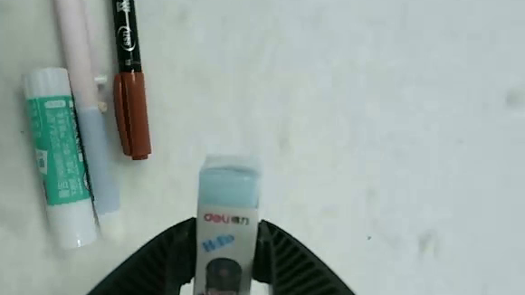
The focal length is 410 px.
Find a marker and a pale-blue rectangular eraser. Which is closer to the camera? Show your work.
Marker: pixel (89, 107), depth: about 20.6 cm
Pale-blue rectangular eraser: pixel (228, 202), depth: about 12.3 cm
Compare the depths: 12.3 < 20.6
Answer: pale-blue rectangular eraser
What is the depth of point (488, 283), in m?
0.281
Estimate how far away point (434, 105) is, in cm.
26.1
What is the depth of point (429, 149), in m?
0.262
